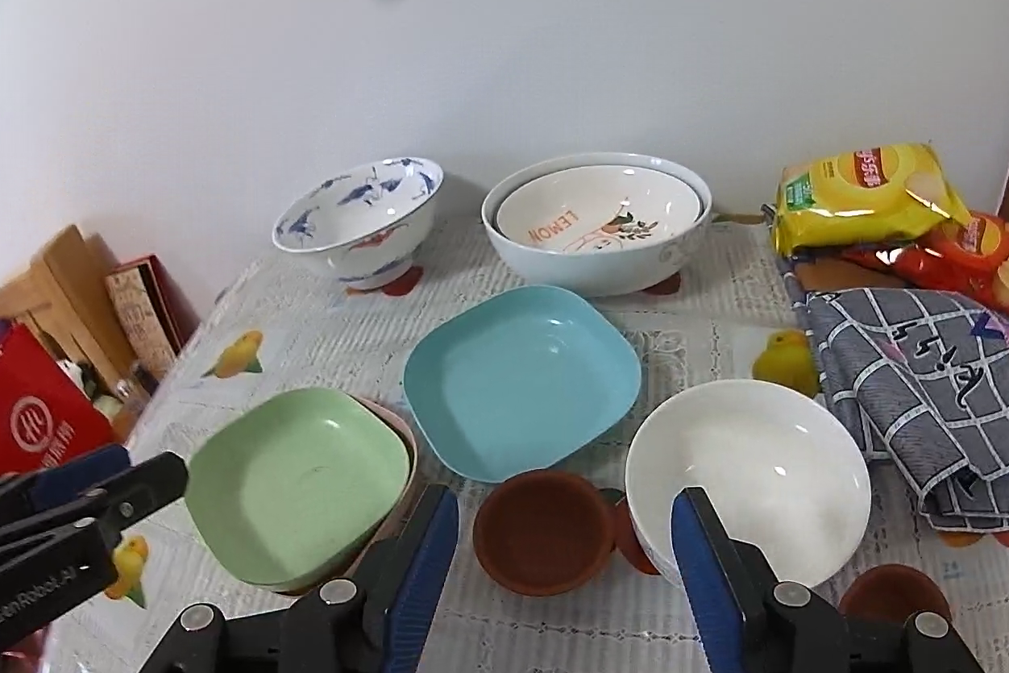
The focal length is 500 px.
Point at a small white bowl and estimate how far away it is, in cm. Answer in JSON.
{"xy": [781, 471], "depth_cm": 25.2}
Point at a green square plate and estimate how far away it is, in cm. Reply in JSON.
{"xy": [297, 478], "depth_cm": 30.0}
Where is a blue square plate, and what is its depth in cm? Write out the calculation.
Position in the image: (521, 380)
Endpoints: (425, 435), (614, 328)
Size in the image = √((614 - 425)² + (435 - 328)²) = 217 px
Real size ≈ 14.3 cm
Depth = focal length · real size / size in the image = 500 · 14.3 / 217 = 32.9 cm
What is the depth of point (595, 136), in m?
0.47
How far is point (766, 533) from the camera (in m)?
0.24
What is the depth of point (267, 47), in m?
0.40
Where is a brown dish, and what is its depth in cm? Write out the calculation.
Position in the image: (544, 533)
Endpoints: (473, 538), (612, 527)
Size in the image = √((612 - 473)² + (538 - 527)²) = 139 px
Real size ≈ 7.1 cm
Depth = focal length · real size / size in the image = 500 · 7.1 / 139 = 25.5 cm
